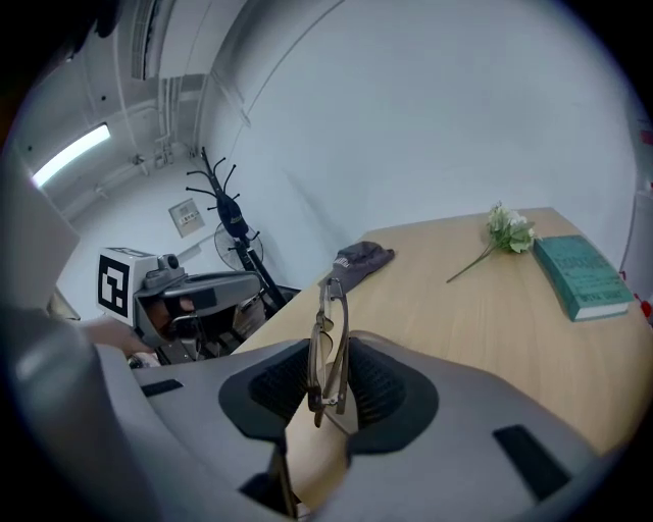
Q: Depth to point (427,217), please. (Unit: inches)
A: 31.5
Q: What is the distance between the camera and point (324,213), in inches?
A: 51.1
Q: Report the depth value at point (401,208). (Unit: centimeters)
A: 87.3
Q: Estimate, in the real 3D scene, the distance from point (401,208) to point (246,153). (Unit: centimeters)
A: 187.1
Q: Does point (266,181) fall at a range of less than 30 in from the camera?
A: Nope
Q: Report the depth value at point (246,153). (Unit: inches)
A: 60.2
